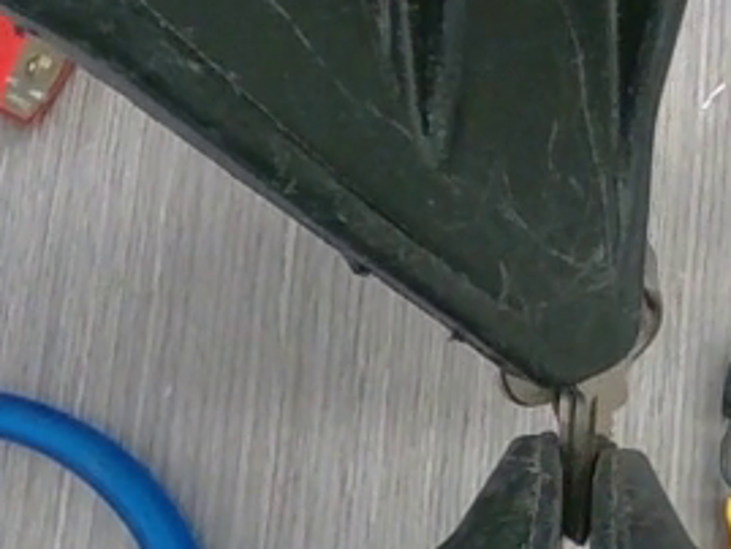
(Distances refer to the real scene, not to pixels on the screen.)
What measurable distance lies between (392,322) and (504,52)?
20.9cm

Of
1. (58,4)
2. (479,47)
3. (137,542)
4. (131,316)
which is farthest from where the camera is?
(131,316)

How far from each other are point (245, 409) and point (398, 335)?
0.04m

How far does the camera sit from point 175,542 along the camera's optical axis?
0.967 feet

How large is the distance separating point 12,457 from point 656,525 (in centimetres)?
24.8

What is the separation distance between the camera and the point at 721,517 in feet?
0.89

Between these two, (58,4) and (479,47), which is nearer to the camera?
(58,4)

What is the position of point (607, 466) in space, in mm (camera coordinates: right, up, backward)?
(27, -21, -129)

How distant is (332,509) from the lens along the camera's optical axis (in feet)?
0.98

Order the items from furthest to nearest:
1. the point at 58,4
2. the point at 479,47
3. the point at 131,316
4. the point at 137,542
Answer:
the point at 131,316, the point at 137,542, the point at 479,47, the point at 58,4

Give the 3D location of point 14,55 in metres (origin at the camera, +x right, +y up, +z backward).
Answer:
(-0.089, 0.057, -0.331)

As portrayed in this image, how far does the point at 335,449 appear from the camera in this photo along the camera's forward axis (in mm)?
302

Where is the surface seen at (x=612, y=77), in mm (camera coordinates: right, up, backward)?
(23, 18, -106)

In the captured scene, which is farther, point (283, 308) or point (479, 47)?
point (283, 308)

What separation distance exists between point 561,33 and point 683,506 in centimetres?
19.7

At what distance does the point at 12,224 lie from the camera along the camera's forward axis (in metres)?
0.34

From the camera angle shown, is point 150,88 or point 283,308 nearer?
point 150,88

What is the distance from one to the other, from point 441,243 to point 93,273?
24.3cm

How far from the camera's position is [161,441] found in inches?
12.41

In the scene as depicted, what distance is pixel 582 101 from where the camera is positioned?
0.346ft

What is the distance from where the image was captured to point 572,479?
0.434 feet

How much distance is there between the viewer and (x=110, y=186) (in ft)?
1.10

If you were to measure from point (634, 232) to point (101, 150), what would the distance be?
245 mm
